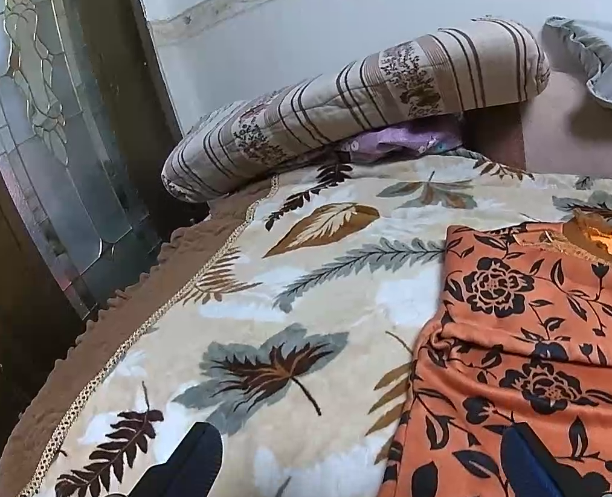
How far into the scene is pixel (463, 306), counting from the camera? Approximately 314 mm.
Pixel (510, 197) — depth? Approximately 518 mm.
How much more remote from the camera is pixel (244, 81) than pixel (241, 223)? Approximately 429 mm.
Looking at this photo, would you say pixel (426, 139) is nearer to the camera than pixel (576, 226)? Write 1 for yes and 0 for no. 0
